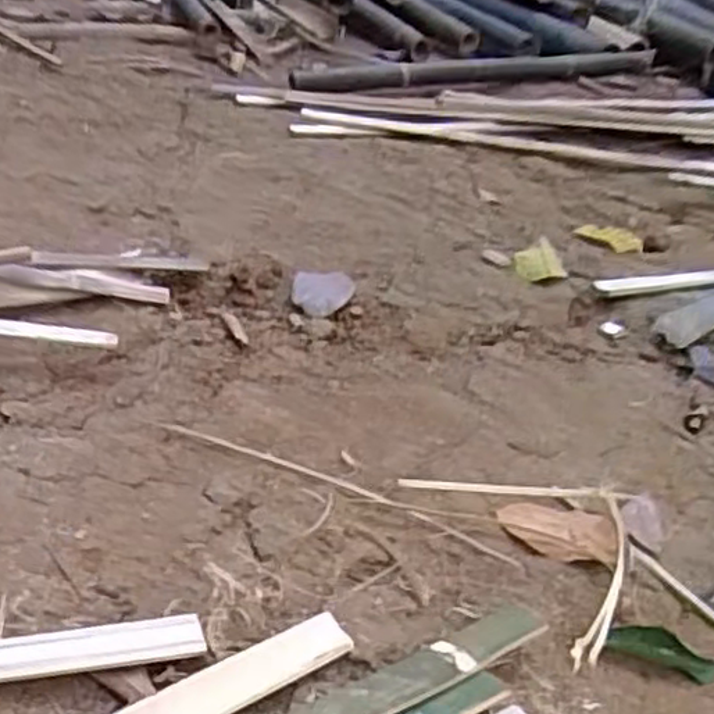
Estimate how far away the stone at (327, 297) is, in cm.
99.3
